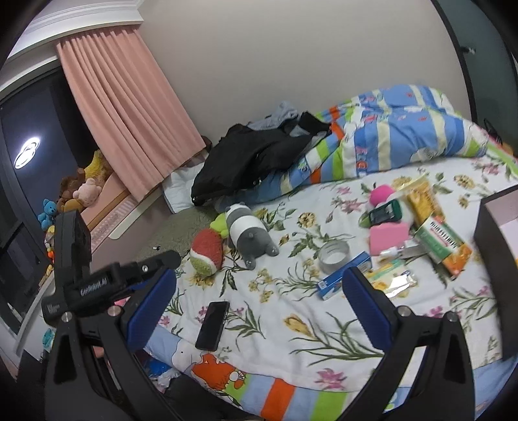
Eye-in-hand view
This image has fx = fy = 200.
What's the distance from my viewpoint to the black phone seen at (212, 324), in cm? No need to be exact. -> 48
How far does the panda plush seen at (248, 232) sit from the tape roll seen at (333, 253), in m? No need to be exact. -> 0.27
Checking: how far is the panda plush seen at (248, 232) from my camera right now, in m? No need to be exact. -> 0.63
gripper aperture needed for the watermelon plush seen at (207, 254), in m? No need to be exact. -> 0.12
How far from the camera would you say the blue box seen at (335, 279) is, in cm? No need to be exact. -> 39
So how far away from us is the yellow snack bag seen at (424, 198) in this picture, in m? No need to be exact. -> 0.37
